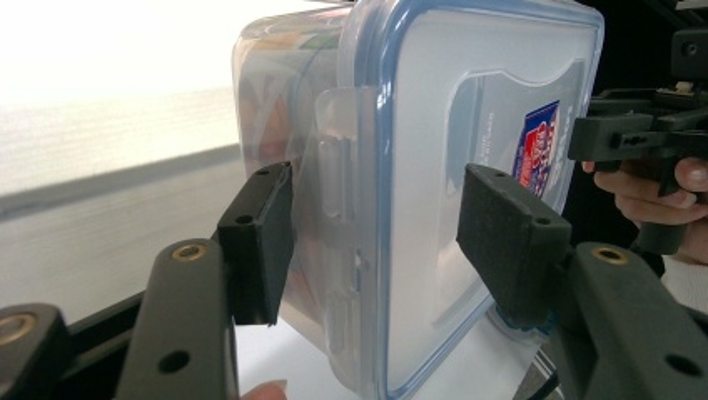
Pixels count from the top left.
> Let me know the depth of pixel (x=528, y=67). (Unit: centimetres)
16.2 cm
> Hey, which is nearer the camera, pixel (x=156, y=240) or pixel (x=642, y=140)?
pixel (x=642, y=140)
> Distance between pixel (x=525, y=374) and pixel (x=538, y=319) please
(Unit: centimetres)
47.1 cm
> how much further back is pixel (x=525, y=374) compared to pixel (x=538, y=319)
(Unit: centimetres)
38.5 cm
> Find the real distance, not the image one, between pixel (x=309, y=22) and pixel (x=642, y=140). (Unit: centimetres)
18.1 cm
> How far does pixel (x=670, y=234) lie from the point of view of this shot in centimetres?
24.7 cm
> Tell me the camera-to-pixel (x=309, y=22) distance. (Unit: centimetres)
10.8 cm
